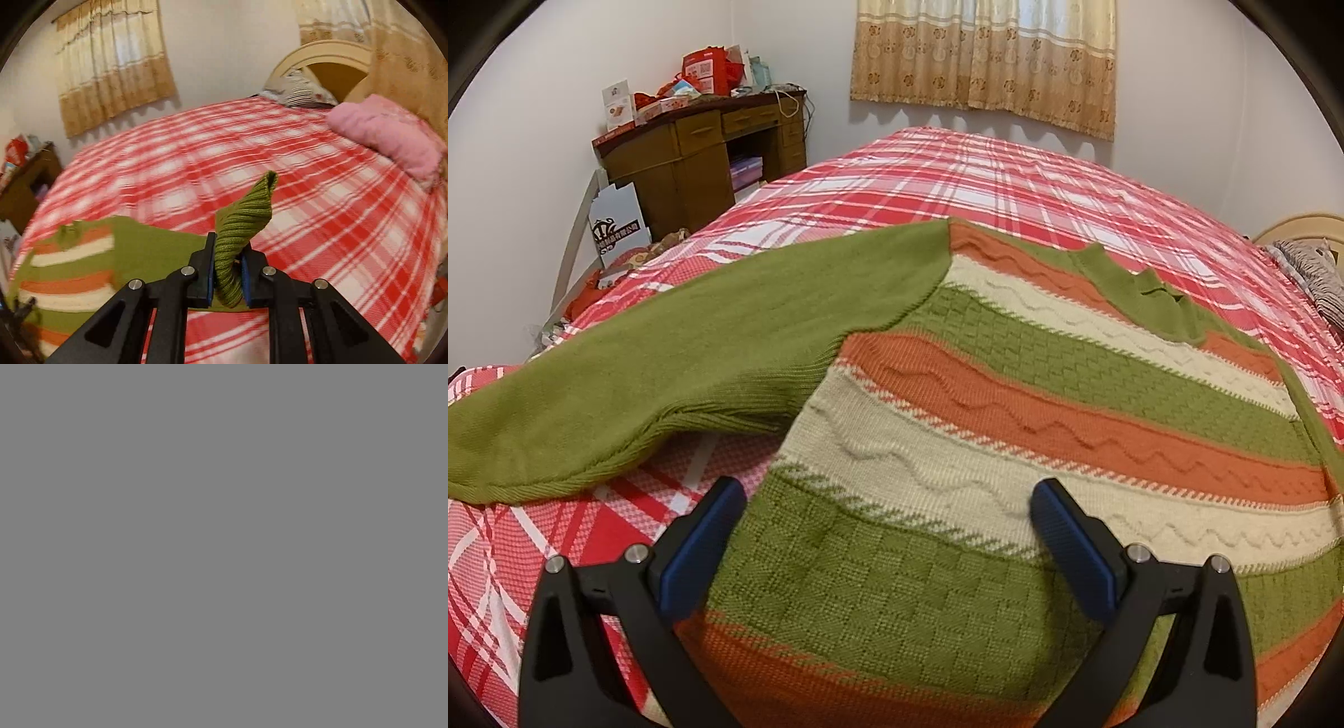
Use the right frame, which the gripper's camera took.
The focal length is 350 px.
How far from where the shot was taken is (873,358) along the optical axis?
0.12m

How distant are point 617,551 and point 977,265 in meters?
0.23

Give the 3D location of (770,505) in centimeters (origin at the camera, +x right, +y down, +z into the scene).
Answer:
(-3.2, 3.5, 8.9)

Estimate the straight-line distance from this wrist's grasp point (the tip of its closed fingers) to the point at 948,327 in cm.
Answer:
6.8

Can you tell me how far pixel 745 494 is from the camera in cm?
10.1

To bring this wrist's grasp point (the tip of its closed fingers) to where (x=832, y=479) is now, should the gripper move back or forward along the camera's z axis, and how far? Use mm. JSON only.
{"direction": "back", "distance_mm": 33}

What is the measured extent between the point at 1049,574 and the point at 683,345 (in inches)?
6.81

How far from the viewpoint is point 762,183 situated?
5.085 feet

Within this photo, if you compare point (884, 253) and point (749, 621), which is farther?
point (884, 253)

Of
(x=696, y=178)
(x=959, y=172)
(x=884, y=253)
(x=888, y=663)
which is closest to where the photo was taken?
(x=888, y=663)

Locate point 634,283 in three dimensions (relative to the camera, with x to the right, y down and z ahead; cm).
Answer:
(-20.7, -8.2, 22.0)

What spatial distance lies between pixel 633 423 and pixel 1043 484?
5.66 inches

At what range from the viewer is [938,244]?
205 mm

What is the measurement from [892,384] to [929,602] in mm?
74

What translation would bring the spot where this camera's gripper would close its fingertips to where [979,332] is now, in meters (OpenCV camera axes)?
(0.044, -0.058, 0.024)

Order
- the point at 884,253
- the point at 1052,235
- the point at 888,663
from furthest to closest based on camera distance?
1. the point at 1052,235
2. the point at 884,253
3. the point at 888,663

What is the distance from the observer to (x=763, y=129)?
1.39 meters

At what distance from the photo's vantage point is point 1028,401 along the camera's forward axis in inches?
5.21

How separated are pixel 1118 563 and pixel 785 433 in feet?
0.36

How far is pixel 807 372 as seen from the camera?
0.11 metres

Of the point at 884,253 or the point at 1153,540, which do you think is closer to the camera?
the point at 1153,540

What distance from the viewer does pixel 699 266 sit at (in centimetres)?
19.8

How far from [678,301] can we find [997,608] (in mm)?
203

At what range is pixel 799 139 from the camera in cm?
162.4

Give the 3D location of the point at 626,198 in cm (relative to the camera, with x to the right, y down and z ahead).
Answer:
(-111.2, -78.3, 99.5)

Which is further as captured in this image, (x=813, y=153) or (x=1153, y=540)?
(x=813, y=153)

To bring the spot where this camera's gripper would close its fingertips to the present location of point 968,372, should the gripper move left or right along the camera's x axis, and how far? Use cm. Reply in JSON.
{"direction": "right", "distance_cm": 3.4}
